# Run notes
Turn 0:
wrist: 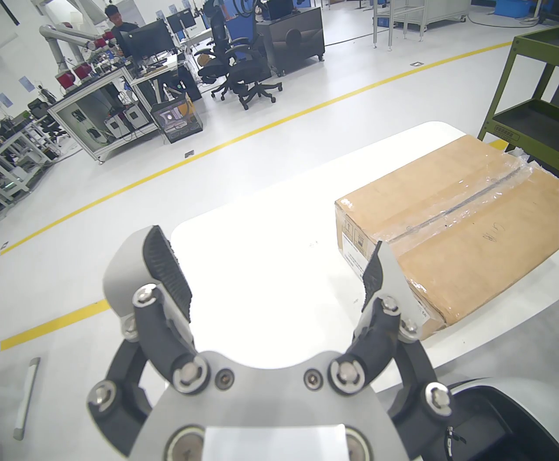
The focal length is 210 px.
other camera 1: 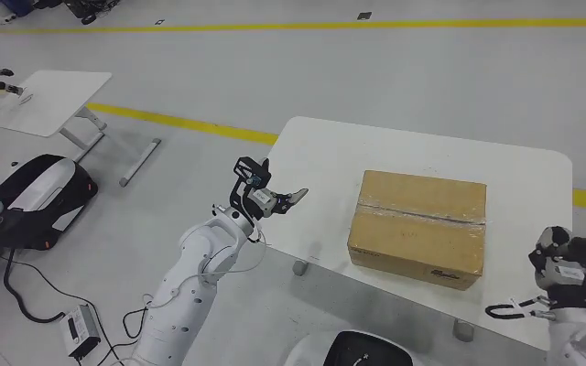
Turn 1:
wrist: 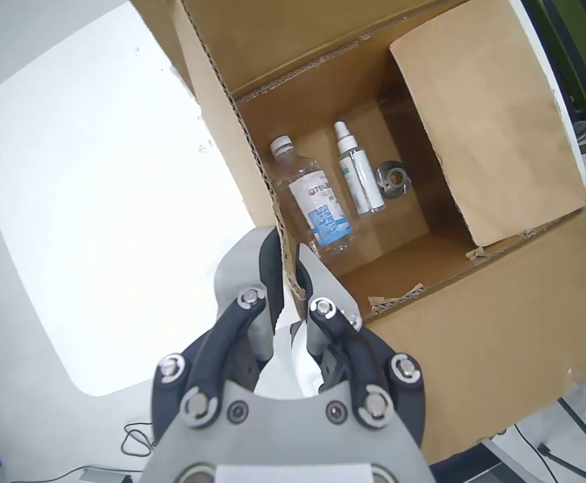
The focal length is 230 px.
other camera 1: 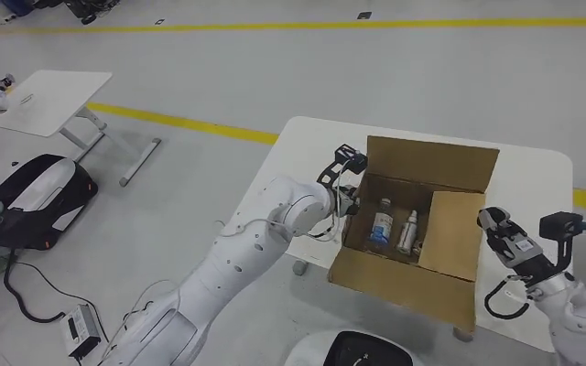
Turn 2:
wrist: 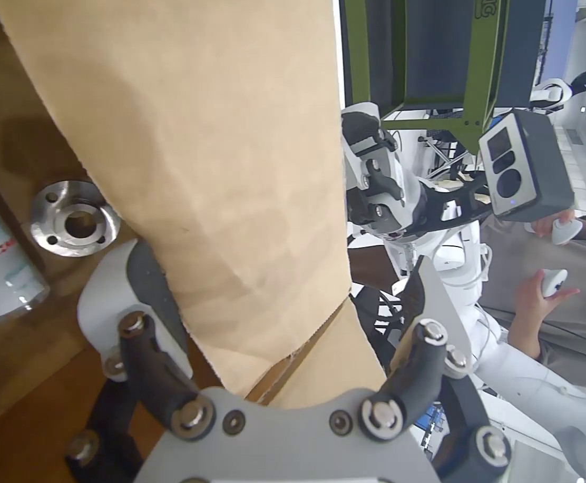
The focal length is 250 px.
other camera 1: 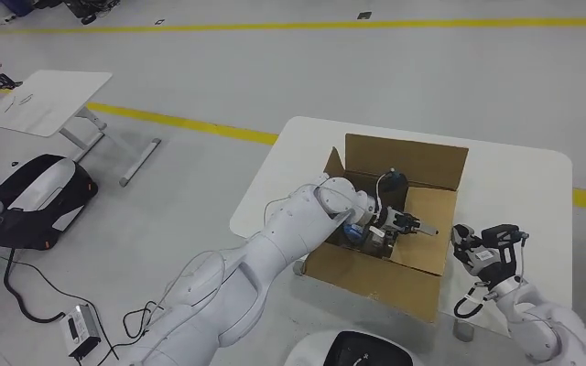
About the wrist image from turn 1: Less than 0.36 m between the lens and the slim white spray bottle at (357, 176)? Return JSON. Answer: {"value": true}
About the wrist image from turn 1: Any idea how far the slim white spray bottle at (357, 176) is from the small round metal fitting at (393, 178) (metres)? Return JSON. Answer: {"value_m": 0.06}
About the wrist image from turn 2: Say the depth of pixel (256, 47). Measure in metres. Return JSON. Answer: {"value_m": 0.10}
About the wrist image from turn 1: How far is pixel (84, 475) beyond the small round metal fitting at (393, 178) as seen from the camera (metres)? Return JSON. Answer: {"value_m": 0.68}
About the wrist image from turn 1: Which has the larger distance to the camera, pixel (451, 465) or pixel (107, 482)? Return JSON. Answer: {"value": "pixel (107, 482)"}
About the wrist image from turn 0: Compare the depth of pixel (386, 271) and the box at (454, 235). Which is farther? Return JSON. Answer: {"value": "box at (454, 235)"}
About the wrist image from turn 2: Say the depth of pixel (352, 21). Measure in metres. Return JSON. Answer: {"value_m": 0.66}
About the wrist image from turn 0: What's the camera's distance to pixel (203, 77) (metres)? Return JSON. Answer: {"value_m": 3.14}
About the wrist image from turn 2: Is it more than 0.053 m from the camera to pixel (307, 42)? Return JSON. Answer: {"value": true}
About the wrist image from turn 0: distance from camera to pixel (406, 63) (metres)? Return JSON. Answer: {"value_m": 2.46}
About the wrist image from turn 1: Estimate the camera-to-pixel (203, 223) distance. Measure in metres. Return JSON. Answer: {"value_m": 0.32}
